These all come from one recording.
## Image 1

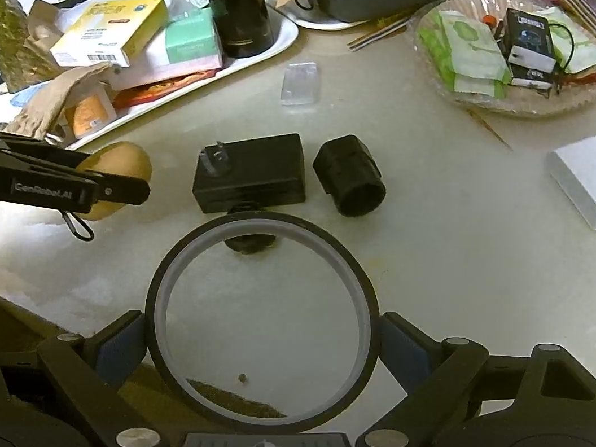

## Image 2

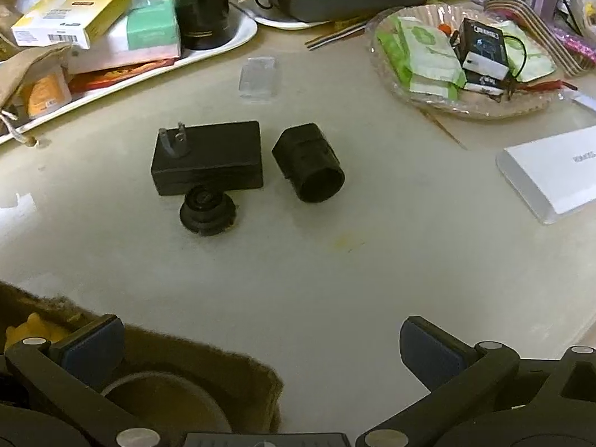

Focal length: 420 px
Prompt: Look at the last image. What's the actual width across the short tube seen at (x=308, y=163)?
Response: 40 millimeters.

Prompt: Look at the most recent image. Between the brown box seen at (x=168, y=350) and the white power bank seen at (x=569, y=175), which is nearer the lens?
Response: The brown box.

